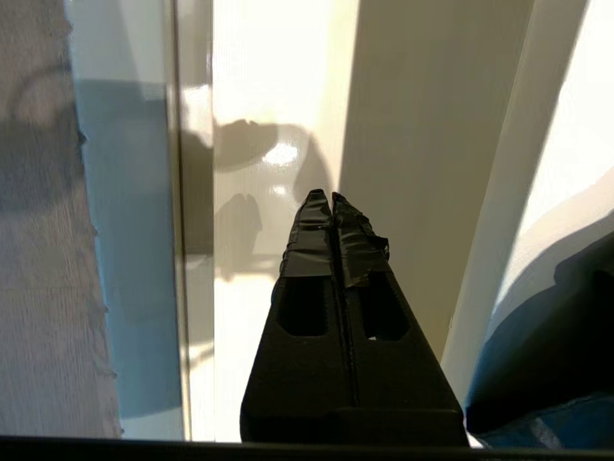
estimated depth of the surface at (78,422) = 63.4 centimeters
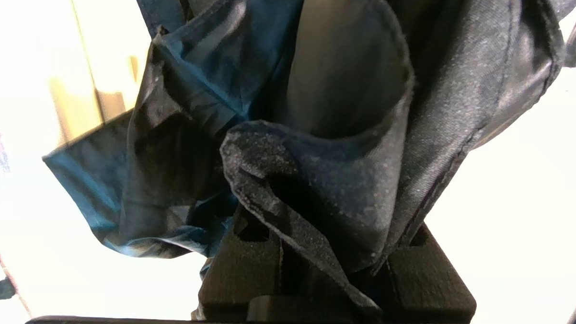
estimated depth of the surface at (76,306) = 59.6 centimeters
